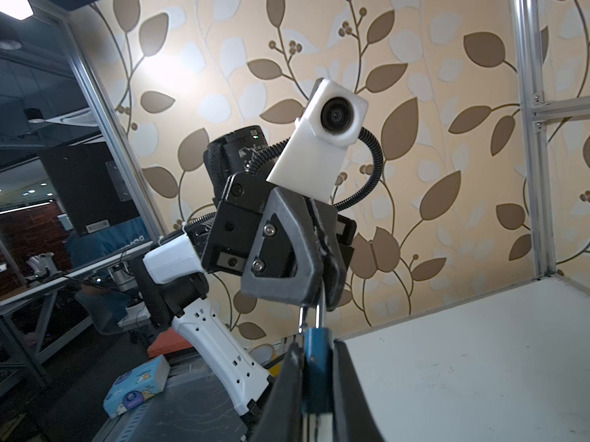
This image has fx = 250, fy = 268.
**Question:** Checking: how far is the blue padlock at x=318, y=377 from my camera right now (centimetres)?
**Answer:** Approx. 8.5 centimetres

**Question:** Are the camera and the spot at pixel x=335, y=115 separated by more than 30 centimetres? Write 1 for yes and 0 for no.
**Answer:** 0

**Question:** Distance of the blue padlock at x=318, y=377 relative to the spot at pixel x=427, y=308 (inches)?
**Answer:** Approx. 31.4 inches

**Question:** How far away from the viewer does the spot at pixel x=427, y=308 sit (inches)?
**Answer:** Approx. 29.1 inches

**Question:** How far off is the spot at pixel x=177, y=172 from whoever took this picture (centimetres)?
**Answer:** Approx. 69.3 centimetres

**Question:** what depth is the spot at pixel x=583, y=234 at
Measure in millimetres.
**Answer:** Approx. 539 millimetres

